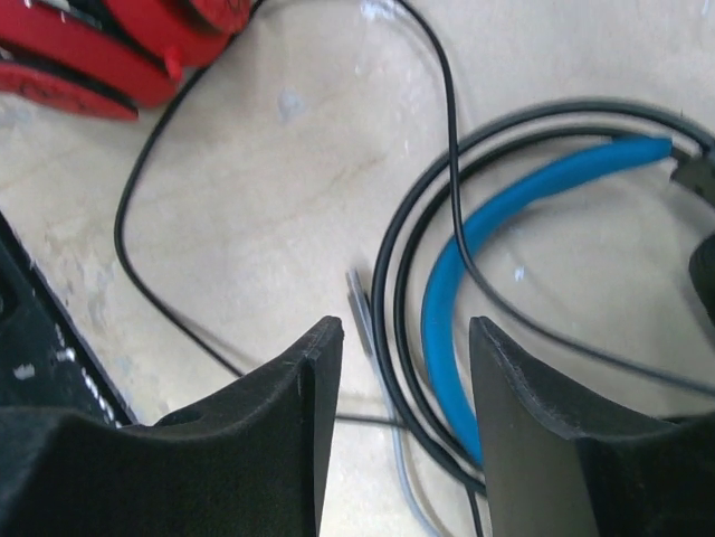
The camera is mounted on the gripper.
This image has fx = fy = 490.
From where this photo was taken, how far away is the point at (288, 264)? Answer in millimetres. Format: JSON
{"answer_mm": 274}
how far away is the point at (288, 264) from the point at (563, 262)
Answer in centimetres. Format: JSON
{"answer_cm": 14.7}
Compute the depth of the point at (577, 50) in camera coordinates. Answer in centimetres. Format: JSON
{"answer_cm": 23.3}
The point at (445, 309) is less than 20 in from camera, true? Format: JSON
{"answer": true}
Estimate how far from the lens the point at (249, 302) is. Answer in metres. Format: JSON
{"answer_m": 0.280}
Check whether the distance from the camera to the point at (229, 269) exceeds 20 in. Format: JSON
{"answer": false}
